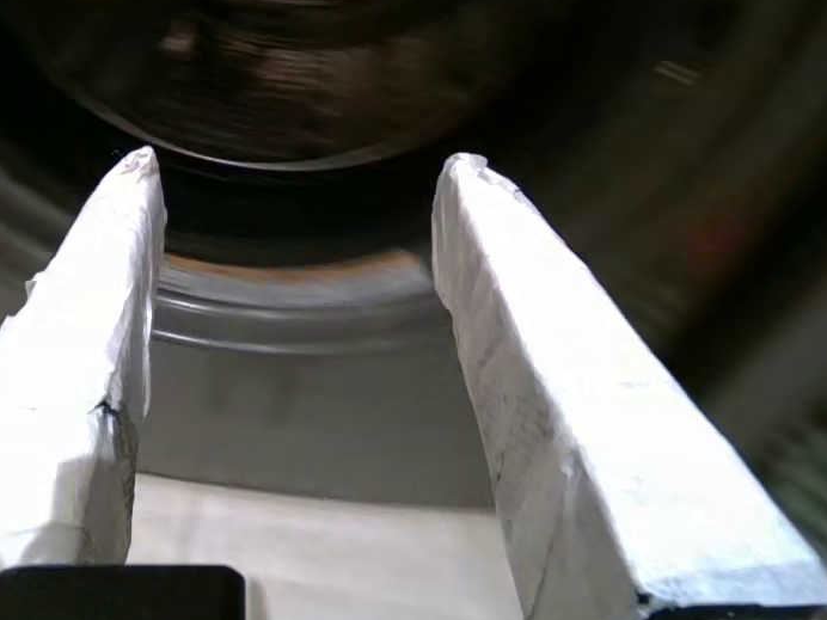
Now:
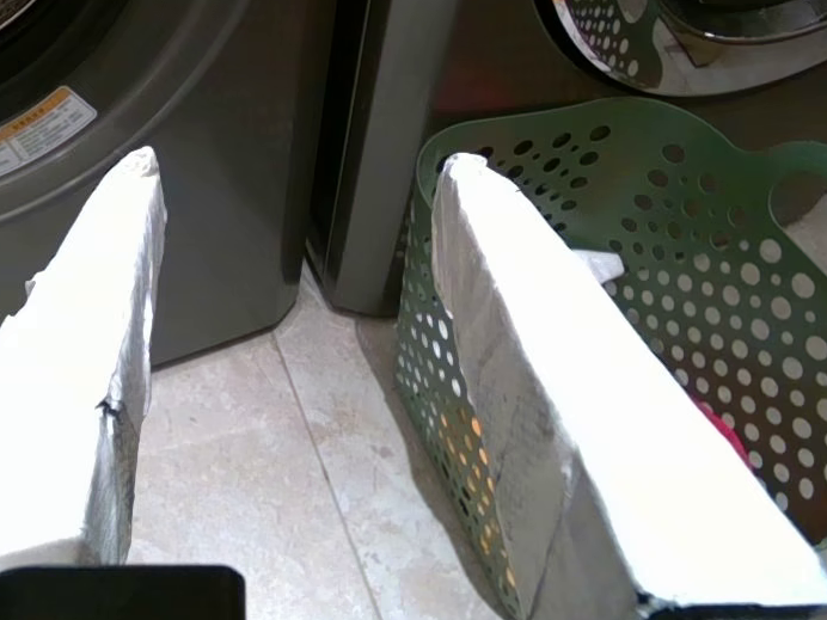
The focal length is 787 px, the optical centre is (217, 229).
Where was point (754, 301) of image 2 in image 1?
out of view
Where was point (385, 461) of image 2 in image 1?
out of view
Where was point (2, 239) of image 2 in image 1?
[292, 363]
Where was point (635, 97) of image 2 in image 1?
out of view
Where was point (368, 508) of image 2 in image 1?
out of view
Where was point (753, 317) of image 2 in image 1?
out of view
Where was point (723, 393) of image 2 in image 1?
out of view
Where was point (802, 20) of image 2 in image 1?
out of view
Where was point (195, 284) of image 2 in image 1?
[464, 452]
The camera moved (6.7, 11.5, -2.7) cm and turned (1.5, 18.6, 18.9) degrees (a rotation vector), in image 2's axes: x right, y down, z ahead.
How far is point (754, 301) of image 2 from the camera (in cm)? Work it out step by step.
Match in image 1: out of view, so can't triangulate
Depth by eye ≈ 62.0 cm
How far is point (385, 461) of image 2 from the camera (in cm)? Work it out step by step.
Match in image 1: out of view, so can't triangulate
Depth by eye ≈ 76.7 cm
